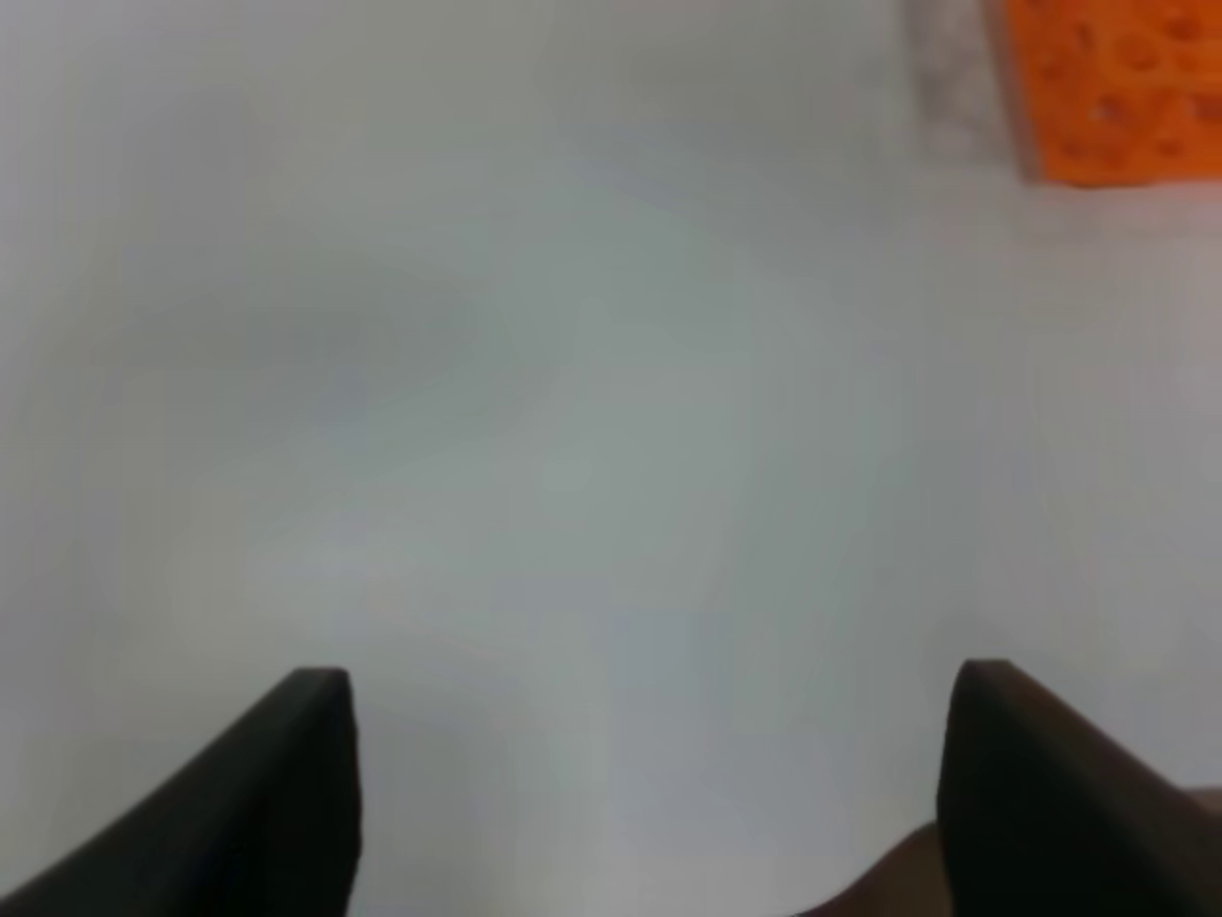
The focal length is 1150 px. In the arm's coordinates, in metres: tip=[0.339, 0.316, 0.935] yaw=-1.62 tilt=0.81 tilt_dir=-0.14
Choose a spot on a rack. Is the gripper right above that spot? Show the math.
Rack: pixel (1117, 86)
Where the gripper would land: (557, 884)
Error right in the picture ≈ 0.178 m
Error up in the picture ≈ 0.245 m
Picture right, in the arm's axes = (cos(yaw), sin(yaw)) = (cos(-1.62), sin(-1.62)) = (-0.049, -0.999)
Picture up, in the arm's axes = (-sin(yaw), cos(yaw)) = (0.999, -0.049)
Move = error right * picture right + error up * picture up = 0.178 * (-0.049, -0.999) + 0.245 * (0.999, -0.049) = (0.236, -0.190) m
New position = tip + move = (0.339, 0.316) + (0.236, -0.190) = (0.575, 0.126) m
Length of the move = sqrt(0.236^2 + (-0.190)^2) = 0.303 m
Lined up (within 0.02 m)? 0.303 >= 0.02, so no
